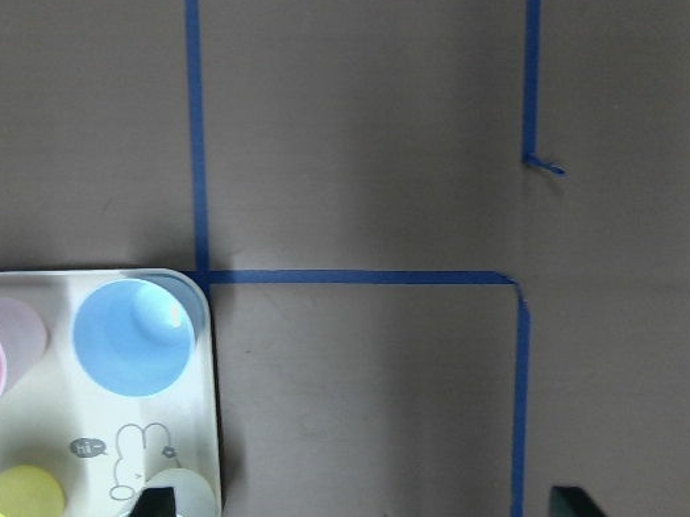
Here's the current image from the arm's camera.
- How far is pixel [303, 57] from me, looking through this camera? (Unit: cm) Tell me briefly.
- Depth: 43.8 centimeters.
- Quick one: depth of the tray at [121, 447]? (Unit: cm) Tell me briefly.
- Its depth is about 46.6 centimeters.
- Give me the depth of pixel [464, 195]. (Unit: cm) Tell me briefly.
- Pixel [464, 195] sits about 45.2 centimeters away.
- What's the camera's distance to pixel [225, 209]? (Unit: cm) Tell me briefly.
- Close to 44.9 centimeters.
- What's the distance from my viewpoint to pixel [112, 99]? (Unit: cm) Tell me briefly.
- About 43.7 centimeters.
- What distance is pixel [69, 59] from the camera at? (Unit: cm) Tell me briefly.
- 43.3 centimeters from the camera.
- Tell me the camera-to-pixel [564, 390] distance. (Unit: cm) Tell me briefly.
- Its depth is about 47.1 centimeters.
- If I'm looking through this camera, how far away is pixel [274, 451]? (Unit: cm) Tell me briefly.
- Estimated at 47.1 centimeters.
